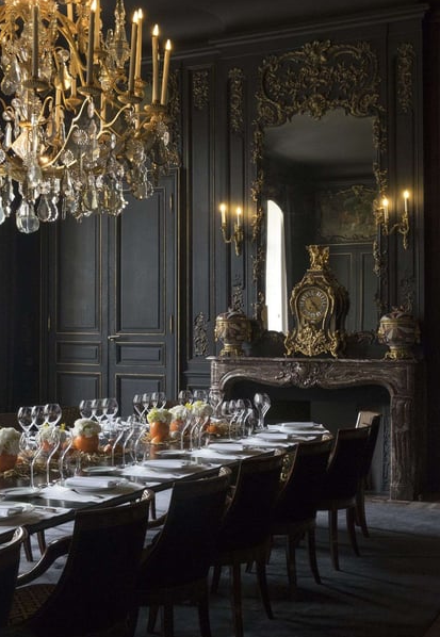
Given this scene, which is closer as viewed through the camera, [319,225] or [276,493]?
[276,493]

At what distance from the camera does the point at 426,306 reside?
7556 mm

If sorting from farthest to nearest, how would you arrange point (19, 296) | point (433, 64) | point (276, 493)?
point (19, 296)
point (433, 64)
point (276, 493)

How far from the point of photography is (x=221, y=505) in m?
3.38

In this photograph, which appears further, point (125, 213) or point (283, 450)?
point (125, 213)

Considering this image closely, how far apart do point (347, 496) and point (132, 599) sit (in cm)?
212

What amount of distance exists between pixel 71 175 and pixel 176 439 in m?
1.62

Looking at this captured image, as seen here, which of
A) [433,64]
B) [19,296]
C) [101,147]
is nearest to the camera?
[101,147]

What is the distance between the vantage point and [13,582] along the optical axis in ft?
7.85

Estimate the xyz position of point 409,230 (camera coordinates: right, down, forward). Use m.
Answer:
(1.62, -0.75, 7.52)

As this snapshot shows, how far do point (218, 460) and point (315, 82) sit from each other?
456cm

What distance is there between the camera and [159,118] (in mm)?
4782

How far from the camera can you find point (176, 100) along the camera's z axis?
867 cm

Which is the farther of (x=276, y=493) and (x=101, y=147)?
(x=101, y=147)

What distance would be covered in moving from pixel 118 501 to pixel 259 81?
5615mm

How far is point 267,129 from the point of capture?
26.8 feet

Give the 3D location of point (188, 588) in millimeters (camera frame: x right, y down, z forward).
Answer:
(-119, 1002, 3260)

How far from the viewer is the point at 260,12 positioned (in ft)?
26.2

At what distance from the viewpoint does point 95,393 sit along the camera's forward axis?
29.8 feet

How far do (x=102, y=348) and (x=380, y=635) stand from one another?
5534 mm

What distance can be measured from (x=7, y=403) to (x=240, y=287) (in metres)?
2.66

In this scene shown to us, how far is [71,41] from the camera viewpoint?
493cm

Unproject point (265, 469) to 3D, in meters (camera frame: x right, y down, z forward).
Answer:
(0.20, 0.65, 3.79)
